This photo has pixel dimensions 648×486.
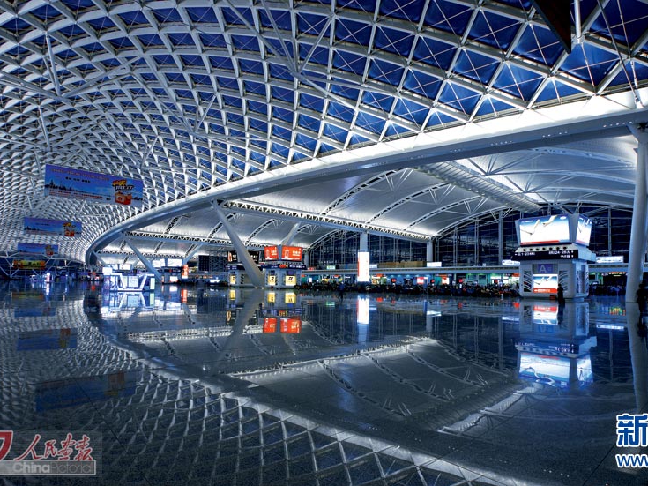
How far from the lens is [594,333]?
11118 mm

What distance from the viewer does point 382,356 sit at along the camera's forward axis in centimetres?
778

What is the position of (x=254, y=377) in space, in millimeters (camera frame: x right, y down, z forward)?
(-1042, 2027, 6142)

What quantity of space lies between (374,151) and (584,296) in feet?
72.1

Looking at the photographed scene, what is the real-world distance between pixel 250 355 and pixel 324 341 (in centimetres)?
227

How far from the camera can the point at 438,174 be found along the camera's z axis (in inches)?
1561

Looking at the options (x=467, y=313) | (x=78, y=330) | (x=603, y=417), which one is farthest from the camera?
(x=467, y=313)

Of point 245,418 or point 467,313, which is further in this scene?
point 467,313

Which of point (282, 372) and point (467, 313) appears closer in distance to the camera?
point (282, 372)

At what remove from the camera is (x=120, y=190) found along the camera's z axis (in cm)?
2765

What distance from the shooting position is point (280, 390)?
5393mm

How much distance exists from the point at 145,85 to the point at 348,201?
32.2m

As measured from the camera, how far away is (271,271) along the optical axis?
195 ft

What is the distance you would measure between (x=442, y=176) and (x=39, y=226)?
39422 millimetres

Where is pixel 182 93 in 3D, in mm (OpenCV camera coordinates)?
(-10188, -10763, 29599)

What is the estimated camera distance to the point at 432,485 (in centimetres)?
282

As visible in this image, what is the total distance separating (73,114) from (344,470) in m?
36.7

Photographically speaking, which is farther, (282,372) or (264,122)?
(264,122)

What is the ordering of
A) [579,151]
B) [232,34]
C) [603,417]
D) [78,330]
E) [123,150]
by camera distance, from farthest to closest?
[123,150]
[579,151]
[232,34]
[78,330]
[603,417]

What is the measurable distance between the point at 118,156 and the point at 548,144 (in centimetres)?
3861

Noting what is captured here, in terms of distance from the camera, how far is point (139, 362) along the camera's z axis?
283 inches

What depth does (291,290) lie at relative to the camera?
52545 mm

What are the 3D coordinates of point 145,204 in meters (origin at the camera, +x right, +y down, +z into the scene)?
(-24.71, -5.41, 57.43)
